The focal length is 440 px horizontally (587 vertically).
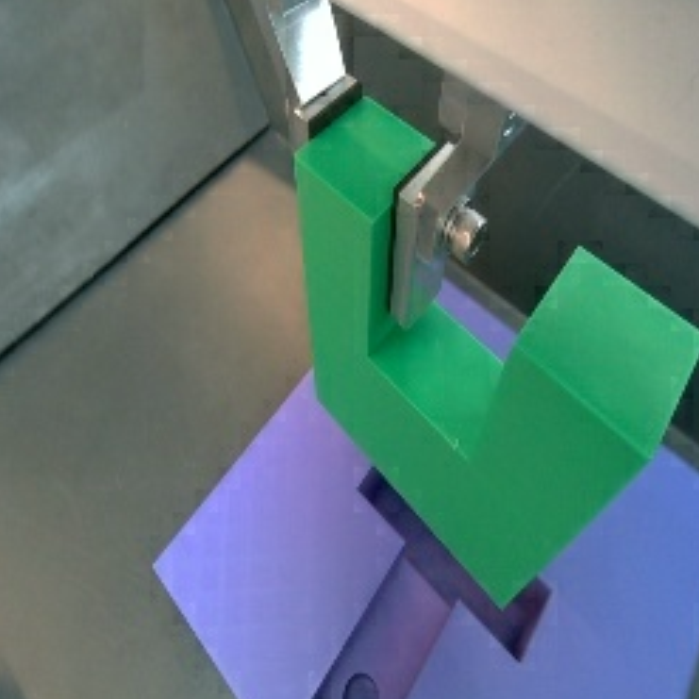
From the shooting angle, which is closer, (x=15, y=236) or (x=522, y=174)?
(x=522, y=174)

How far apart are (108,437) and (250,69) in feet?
1.04

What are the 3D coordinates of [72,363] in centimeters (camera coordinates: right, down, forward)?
(-22.7, 0.9, 35.6)

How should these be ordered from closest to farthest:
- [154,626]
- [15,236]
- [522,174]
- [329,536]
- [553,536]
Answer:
[553,536]
[329,536]
[154,626]
[522,174]
[15,236]

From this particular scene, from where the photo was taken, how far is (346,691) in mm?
229

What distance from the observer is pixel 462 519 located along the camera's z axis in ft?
0.52

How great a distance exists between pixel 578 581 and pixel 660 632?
0.126ft

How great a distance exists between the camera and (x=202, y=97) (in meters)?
0.44

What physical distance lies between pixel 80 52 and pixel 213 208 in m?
0.15

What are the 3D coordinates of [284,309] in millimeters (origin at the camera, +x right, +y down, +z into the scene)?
(-55, -25, 375)

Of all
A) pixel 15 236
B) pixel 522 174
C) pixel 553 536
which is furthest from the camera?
pixel 15 236

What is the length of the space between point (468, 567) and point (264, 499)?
0.12 meters

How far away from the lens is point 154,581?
0.28 metres

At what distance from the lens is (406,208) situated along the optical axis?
0.12 meters

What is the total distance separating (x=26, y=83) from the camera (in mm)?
371

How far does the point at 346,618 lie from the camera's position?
0.724 ft

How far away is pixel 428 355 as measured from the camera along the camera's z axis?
0.15 m

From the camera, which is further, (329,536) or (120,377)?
(120,377)

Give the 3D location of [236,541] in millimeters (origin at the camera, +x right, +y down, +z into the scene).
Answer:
(-62, 79, 238)

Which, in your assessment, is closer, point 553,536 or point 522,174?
point 553,536

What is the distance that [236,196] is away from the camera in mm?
438

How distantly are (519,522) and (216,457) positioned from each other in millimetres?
237

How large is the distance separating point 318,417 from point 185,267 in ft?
0.66
